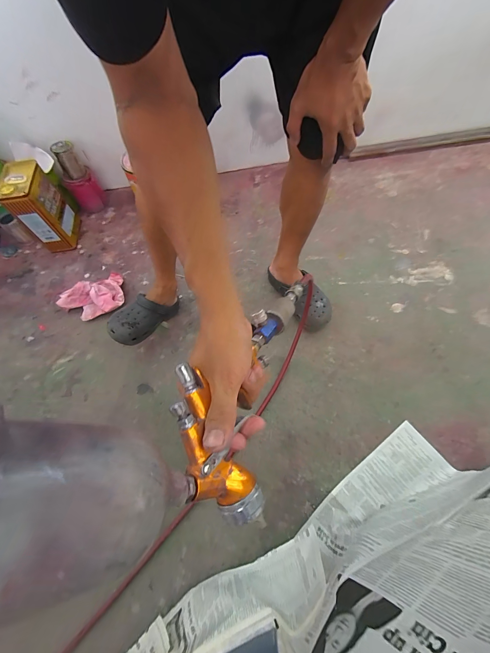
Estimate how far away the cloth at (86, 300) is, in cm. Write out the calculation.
Opposite edges: (56, 304), (122, 288)
True size ≈ 22.6 cm
Size in pixels = sqrt((122 - 56)^2 + (304 - 288)^2) = 68 px
Focal length ≈ 280 px
Depth = focal length * true size / size in pixels = 280 * 22.6 / 68 = 93.1 cm
